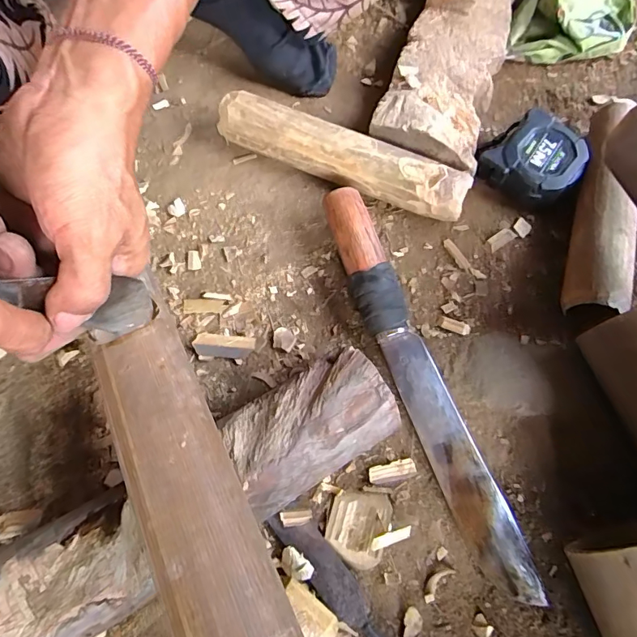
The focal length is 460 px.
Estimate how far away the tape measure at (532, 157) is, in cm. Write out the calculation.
Edges: (499, 135), (572, 187)
True size ~ 8.9 cm
Apparent size = sqrt((572 - 499)**2 + (187 - 135)**2) = 90 px
Depth = focal length * true size / apparent size = 460 * 8.9 / 90 = 45.5 cm
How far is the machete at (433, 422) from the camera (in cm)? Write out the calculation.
Edges: (328, 194), (525, 604)
True size ~ 35.6 cm
Apparent size = sqrt((525 - 328)**2 + (604 - 194)**2) = 455 px
Depth = focal length * true size / apparent size = 460 * 35.6 / 455 = 36.0 cm
